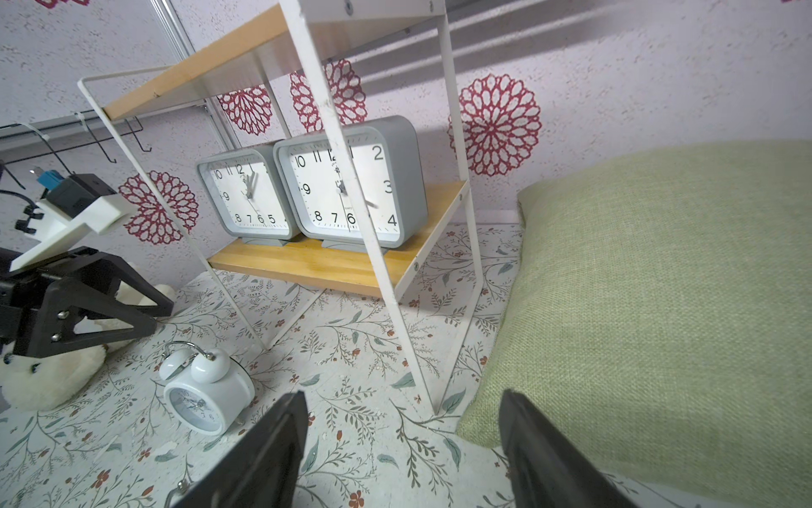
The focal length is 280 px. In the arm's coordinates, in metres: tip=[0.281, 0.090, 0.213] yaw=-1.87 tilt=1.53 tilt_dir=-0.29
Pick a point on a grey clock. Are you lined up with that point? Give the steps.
Grey clock: pixel (243, 184)
Spot straight below the gripper: below the image
Offset right in the image ~ -0.192 m
Offset up in the image ~ 0.274 m
Image right, in the arm's axes = (cos(yaw), sin(yaw)) = (cos(-1.87), sin(-1.87)) = (-0.295, -0.956)
Image up, in the arm's axes = (-sin(yaw), cos(yaw)) = (0.956, -0.295)
Move = offset right * image right + offset up * image up = -0.192 * (-0.295, -0.956) + 0.274 * (0.956, -0.295) = (0.319, 0.103) m
Goal = tip + move = (0.281, 0.090) + (0.319, 0.103) = (0.600, 0.193) m
Distance to move = sqrt(0.319**2 + 0.103**2) = 0.335 m
Lined up (within 0.02 m)? 0.335 >= 0.02, so no
